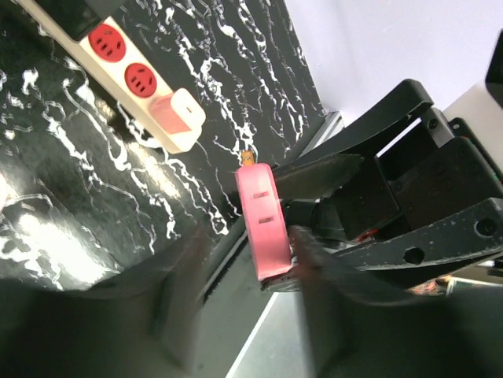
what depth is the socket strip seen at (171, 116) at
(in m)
Around 0.316 m

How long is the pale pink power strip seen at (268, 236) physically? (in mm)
Around 55 mm

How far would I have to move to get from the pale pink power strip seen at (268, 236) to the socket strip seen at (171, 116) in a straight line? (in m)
Around 0.219 m

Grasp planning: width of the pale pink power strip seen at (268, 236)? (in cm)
Around 1.8 cm

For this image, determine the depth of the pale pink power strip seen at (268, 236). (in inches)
Around 5.6 in

